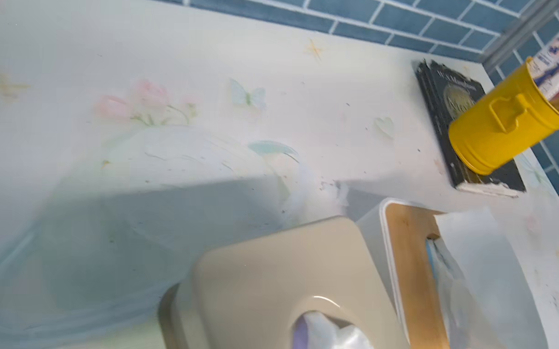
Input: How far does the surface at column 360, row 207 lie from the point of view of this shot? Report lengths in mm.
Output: Approximately 336 mm
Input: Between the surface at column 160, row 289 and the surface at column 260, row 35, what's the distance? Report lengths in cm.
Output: Approximately 30.7 cm
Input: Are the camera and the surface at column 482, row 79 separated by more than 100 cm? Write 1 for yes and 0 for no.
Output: 0
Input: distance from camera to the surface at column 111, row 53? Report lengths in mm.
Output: Approximately 317 mm
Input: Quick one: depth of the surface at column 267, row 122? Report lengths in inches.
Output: Approximately 13.7 in
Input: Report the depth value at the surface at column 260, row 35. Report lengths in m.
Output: Approximately 0.412 m
